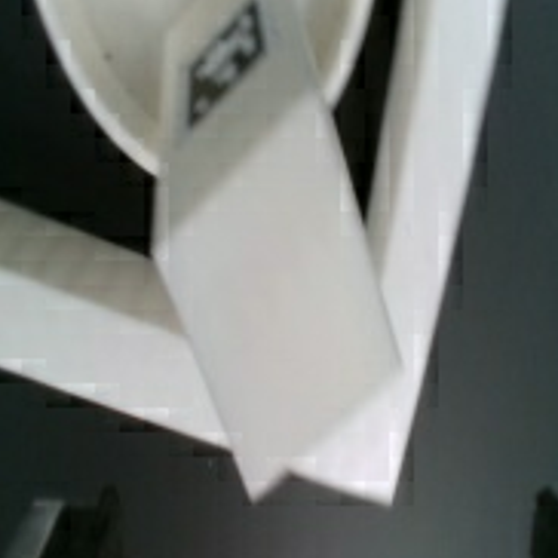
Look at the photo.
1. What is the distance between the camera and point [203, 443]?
20.3 cm.
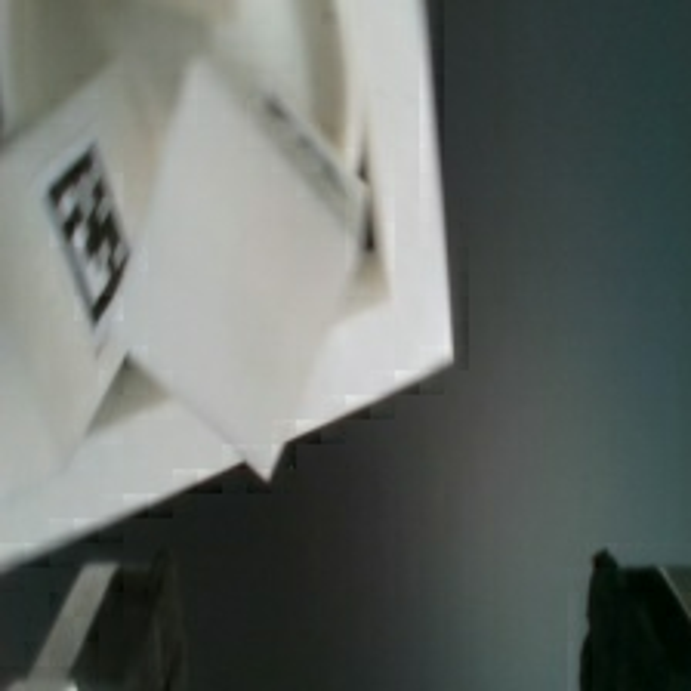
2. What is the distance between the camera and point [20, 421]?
9.5 cm.
